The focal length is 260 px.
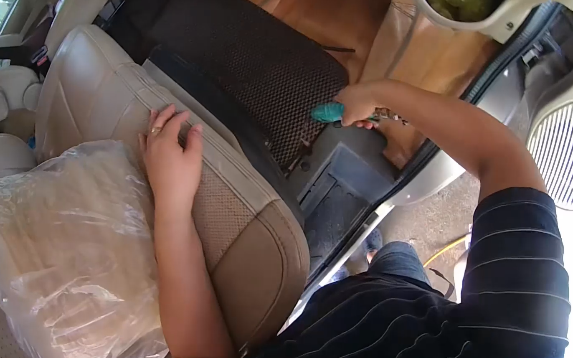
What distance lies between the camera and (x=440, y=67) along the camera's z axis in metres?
0.397

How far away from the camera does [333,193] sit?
83.4 cm

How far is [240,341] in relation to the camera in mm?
283

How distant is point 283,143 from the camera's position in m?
0.669

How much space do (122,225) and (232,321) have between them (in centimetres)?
17.6

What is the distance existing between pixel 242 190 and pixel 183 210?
7.0 centimetres

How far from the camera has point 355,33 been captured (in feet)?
2.007

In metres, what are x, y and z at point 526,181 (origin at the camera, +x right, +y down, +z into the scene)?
(0.216, 0.005, 0.157)

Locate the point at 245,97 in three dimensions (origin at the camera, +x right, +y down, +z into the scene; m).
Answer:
(-0.114, -0.222, 0.673)

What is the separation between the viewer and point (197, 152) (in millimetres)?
277

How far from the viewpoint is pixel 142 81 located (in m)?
0.348

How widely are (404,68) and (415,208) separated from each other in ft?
3.090

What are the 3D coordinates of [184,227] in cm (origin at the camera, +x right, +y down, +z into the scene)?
(-10.9, 5.3, 25.6)

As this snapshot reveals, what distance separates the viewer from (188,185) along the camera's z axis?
260 mm

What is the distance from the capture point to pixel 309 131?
2.184 ft

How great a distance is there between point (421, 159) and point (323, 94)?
320mm

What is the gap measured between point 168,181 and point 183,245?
0.069m

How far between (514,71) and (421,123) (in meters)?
0.360
